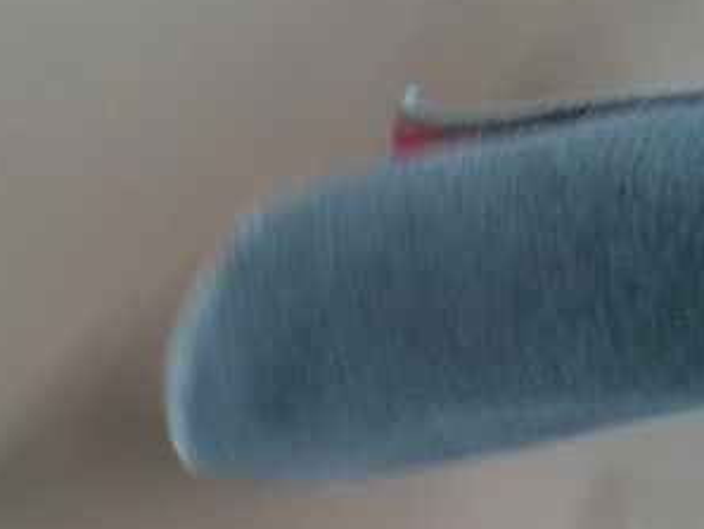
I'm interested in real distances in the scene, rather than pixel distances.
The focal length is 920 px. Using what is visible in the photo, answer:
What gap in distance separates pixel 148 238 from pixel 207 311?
181 mm

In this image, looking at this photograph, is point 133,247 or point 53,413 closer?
point 53,413

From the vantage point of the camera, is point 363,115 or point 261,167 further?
point 363,115

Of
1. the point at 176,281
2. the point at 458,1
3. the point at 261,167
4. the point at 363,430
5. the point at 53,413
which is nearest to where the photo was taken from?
the point at 363,430

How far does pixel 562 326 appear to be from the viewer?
0.22m

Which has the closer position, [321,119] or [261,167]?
[261,167]

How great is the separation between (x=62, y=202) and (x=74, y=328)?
0.06 meters

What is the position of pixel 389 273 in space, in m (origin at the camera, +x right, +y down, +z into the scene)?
(0.010, 0.003, 0.238)

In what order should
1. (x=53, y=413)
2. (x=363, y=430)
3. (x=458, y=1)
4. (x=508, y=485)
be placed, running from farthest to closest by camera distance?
(x=458, y=1), (x=508, y=485), (x=53, y=413), (x=363, y=430)

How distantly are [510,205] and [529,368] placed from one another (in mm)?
41

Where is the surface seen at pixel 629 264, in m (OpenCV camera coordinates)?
(0.065, 0.000, 0.212)

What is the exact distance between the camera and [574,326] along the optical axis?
0.720 ft

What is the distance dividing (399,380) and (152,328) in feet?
0.70

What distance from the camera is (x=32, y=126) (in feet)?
1.34

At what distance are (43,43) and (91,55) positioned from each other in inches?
0.88

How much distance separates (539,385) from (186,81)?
0.30 metres

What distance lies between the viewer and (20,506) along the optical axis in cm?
36.1

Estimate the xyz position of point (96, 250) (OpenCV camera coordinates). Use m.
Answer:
(-0.112, -0.005, 0.415)

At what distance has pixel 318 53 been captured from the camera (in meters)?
0.55

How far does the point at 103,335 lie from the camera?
16.01 inches

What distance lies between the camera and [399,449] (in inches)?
9.95

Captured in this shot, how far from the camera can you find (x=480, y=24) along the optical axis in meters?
0.69

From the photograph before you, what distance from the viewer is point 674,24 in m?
0.97
